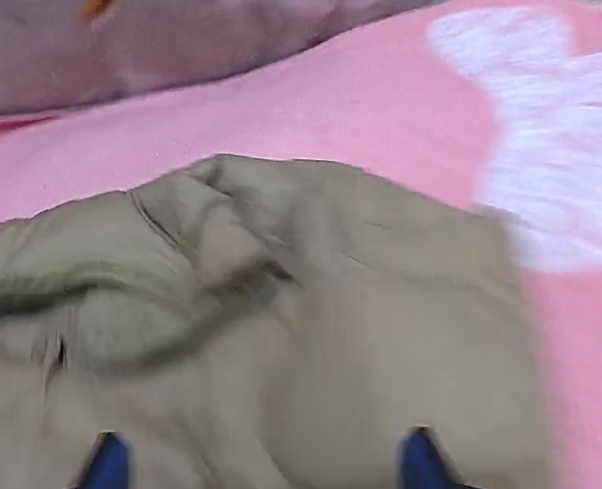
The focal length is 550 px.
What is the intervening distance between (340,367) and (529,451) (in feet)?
0.229

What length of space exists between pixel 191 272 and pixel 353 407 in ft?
0.341

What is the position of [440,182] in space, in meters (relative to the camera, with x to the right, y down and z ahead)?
(0.077, -0.035, 0.302)

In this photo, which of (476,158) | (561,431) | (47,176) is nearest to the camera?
(561,431)

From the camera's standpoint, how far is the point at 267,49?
47.0 centimetres

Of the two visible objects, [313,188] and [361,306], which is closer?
[361,306]

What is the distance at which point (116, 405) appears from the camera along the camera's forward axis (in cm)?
21.7

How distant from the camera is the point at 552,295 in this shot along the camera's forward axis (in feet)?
0.772

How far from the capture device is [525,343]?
0.592ft

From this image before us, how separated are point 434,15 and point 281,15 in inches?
5.05

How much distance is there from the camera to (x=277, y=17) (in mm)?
442

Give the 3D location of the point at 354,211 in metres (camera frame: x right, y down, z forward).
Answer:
(0.024, -0.015, 0.254)

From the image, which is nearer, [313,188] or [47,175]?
[313,188]

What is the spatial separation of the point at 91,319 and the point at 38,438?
60 mm

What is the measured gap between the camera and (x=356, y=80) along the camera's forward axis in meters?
0.398

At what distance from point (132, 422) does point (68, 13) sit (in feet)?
1.127

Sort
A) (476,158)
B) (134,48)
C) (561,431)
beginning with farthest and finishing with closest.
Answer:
(134,48)
(476,158)
(561,431)

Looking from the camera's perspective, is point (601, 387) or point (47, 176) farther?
point (47, 176)

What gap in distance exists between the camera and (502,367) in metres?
0.174

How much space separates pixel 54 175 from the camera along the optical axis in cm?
39.2

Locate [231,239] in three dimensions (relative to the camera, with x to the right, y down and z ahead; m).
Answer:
(-0.032, -0.002, 0.255)

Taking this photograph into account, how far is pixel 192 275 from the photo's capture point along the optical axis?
24.4cm

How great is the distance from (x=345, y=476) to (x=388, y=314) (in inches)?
2.39
